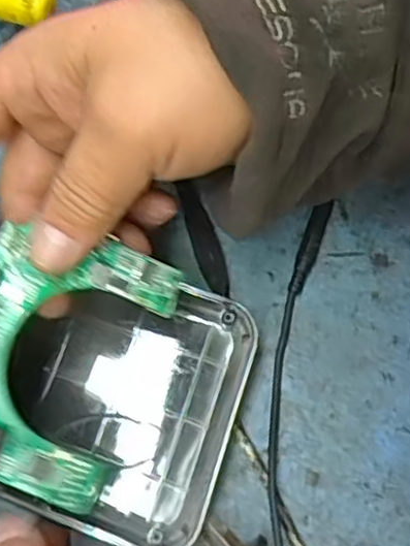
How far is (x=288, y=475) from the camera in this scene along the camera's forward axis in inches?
10.86

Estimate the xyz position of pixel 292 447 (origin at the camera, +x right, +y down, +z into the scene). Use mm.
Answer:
(35, 70, 279)

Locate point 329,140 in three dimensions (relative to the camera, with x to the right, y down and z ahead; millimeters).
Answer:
(43, -45, 225)

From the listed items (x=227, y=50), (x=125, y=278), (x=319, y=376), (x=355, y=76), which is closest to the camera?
(x=227, y=50)

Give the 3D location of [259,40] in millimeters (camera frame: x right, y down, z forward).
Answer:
(16, -69, 192)

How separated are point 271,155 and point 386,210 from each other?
11.7 centimetres

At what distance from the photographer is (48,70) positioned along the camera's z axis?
0.701 feet

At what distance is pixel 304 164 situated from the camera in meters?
0.225

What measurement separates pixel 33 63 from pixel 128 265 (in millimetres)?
79

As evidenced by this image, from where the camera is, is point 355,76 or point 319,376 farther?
point 319,376

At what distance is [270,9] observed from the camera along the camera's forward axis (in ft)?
0.641

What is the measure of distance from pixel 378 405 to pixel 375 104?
127 mm

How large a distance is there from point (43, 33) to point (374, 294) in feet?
0.577

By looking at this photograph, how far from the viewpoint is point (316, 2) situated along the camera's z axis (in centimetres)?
19.7

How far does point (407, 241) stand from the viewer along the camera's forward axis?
302 mm

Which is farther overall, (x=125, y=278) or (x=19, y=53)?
(x=125, y=278)

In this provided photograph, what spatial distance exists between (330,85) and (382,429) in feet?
0.481

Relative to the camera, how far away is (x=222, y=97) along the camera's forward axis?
20.1 cm

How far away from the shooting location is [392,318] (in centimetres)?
29.3

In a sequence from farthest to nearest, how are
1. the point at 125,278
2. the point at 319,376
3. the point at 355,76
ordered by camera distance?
the point at 319,376, the point at 125,278, the point at 355,76

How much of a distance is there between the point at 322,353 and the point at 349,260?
0.044m

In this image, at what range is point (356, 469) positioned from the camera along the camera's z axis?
0.276 m
